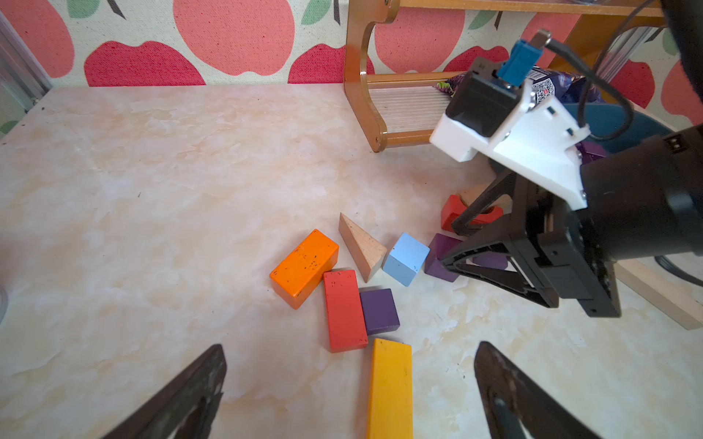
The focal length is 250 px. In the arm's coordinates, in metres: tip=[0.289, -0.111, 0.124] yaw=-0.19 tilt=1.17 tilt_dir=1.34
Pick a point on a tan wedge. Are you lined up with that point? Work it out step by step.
Tan wedge: at (361, 245)
Where the gripper would land if lowered straight down: (333, 392)
Gap right in the image ≈ 0.021 m
Gap up in the image ≈ 0.103 m
Image right, in the arm's axes = (cos(yaw), sin(yaw)) = (cos(-0.19), sin(-0.19)) = (0.982, -0.189)
Image up, in the arm's axes = (-sin(yaw), cos(yaw)) = (0.189, 0.982)
Move = gap right · image right + gap up · image up = 0.021 · (0.982, -0.189) + 0.103 · (0.189, 0.982) = (0.040, 0.097) m
Target = tip + move = (0.289, -0.111) + (0.040, 0.097) = (0.329, -0.014) m
Length of the move = √(0.040² + 0.097²) = 0.105 m
Lined up (within 0.02 m)? 0.105 ≥ 0.02, so no
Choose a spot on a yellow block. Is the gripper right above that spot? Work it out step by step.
Yellow block: at (390, 387)
Where the gripper would land if lowered straight down: (333, 392)
Gap right in the image ≈ 0.040 m
Gap up in the image ≈ 0.000 m
Image right, in the arm's axes = (cos(yaw), sin(yaw)) = (cos(-0.19), sin(-0.19)) = (0.982, -0.189)
Image up, in the arm's axes = (-sin(yaw), cos(yaw)) = (0.189, 0.982)
Move = gap right · image right + gap up · image up = 0.040 · (0.982, -0.189) + 0.000 · (0.189, 0.982) = (0.039, -0.008) m
Target = tip + move = (0.289, -0.111) + (0.039, -0.008) = (0.328, -0.119) m
Length of the move = √(0.039² + (-0.008)²) = 0.040 m
Lined up (within 0.02 m)? 0.040 ≥ 0.02, so no
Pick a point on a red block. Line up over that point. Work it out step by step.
Red block: at (344, 309)
Where the gripper would land if lowered straight down: (333, 392)
Gap right in the image ≈ 0.006 m
Gap up in the image ≈ 0.051 m
Image right, in the arm's axes = (cos(yaw), sin(yaw)) = (cos(-0.19), sin(-0.19)) = (0.982, -0.189)
Image up, in the arm's axes = (-sin(yaw), cos(yaw)) = (0.189, 0.982)
Move = gap right · image right + gap up · image up = 0.006 · (0.982, -0.189) + 0.051 · (0.189, 0.982) = (0.016, 0.049) m
Target = tip + move = (0.289, -0.111) + (0.016, 0.049) = (0.305, -0.062) m
Length of the move = √(0.016² + 0.049²) = 0.052 m
Lined up to begin with (within 0.02 m)? 0.052 ≥ 0.02, so no
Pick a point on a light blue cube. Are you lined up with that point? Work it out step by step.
Light blue cube: at (405, 259)
Where the gripper would land if lowered straight down: (333, 392)
Gap right in the image ≈ 0.060 m
Gap up in the image ≈ 0.091 m
Image right, in the arm's axes = (cos(yaw), sin(yaw)) = (cos(-0.19), sin(-0.19)) = (0.982, -0.189)
Image up, in the arm's axes = (-sin(yaw), cos(yaw)) = (0.189, 0.982)
Move = gap right · image right + gap up · image up = 0.060 · (0.982, -0.189) + 0.091 · (0.189, 0.982) = (0.076, 0.078) m
Target = tip + move = (0.289, -0.111) + (0.076, 0.078) = (0.365, -0.033) m
Length of the move = √(0.076² + 0.078²) = 0.109 m
Lined up (within 0.02 m)? 0.109 ≥ 0.02, so no
